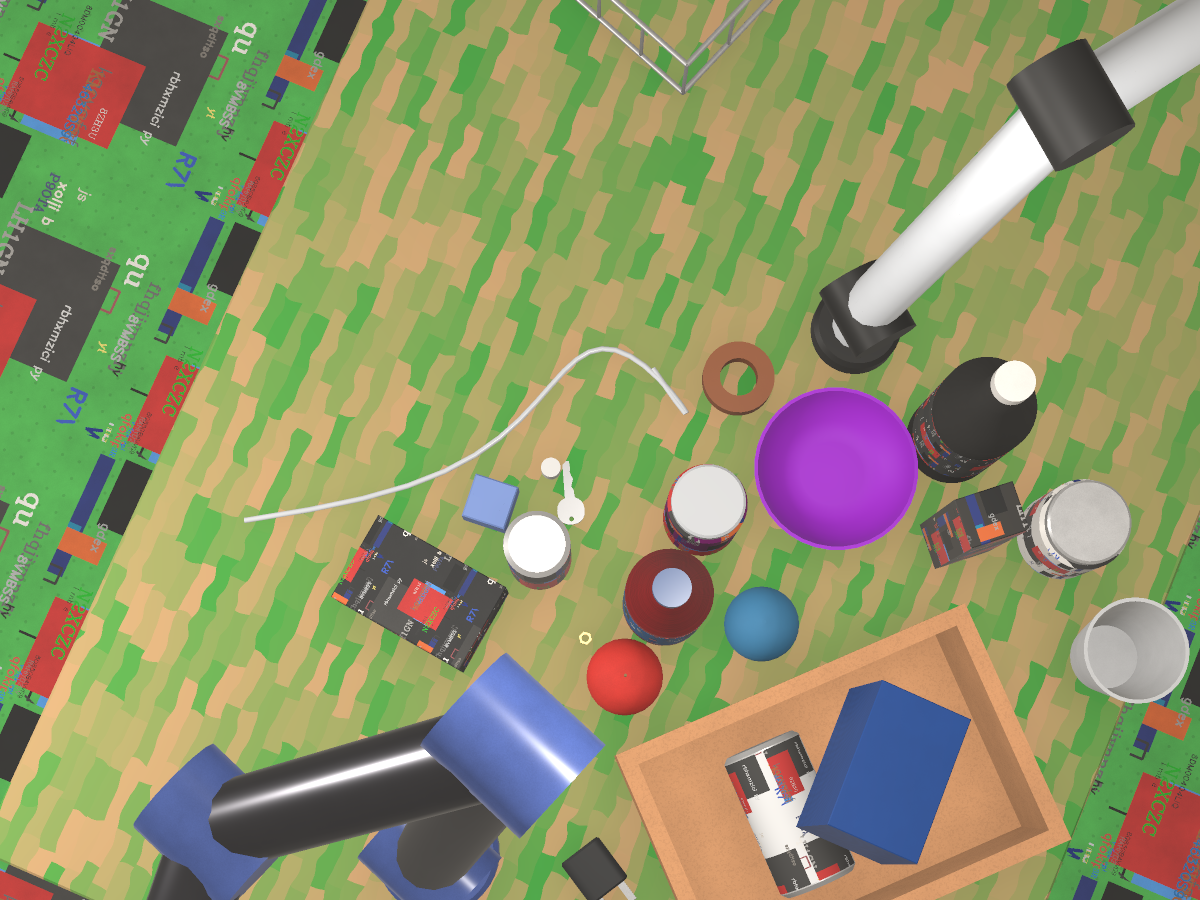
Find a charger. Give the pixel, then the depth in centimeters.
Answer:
(596, 871), 192.6 centimeters

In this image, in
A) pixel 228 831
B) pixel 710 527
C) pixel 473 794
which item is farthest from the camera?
pixel 710 527

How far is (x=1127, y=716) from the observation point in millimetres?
2660

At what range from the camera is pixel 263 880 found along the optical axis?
76.52 inches

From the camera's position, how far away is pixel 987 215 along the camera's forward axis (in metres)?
1.603

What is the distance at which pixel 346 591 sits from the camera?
1.909m

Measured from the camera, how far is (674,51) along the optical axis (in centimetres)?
195.1

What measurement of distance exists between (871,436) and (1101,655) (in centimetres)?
26.5

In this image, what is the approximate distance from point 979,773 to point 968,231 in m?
0.530

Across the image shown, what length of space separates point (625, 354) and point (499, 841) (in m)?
0.421

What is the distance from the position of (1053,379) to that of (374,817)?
808 millimetres

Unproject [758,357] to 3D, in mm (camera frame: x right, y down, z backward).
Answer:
(134, -78, -1985)

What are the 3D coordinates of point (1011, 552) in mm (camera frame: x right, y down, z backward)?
(347, 86, -1984)

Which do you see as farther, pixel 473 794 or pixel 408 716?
pixel 408 716

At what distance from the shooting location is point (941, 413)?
71.22 inches

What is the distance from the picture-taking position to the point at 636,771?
183.9 centimetres

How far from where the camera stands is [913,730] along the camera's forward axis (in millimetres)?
1820

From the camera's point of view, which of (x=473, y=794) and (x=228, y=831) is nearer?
(x=473, y=794)

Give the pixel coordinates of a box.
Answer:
(420,593)
